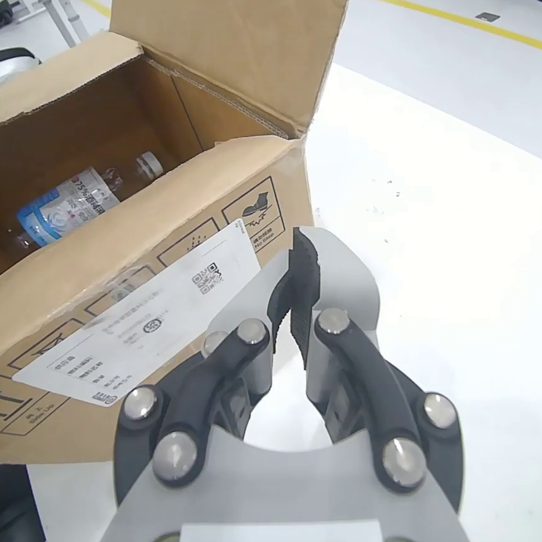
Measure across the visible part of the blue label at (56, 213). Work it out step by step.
Real span ≈ 8.4 cm
Edges: (26, 232), (105, 184)
Span in the image = √((105 − 26)² + (232 − 184)²) = 92 px
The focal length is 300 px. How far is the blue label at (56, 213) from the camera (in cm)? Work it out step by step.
Depth = focal length × real span / span in the image = 300 × 8.4 / 92 = 27.4 cm
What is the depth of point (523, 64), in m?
1.480
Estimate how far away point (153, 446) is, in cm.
6.3
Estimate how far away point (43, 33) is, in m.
2.644
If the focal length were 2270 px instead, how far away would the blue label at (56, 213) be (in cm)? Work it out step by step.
Depth = focal length × real span / span in the image = 2270 × 8.4 / 92 = 207.3 cm
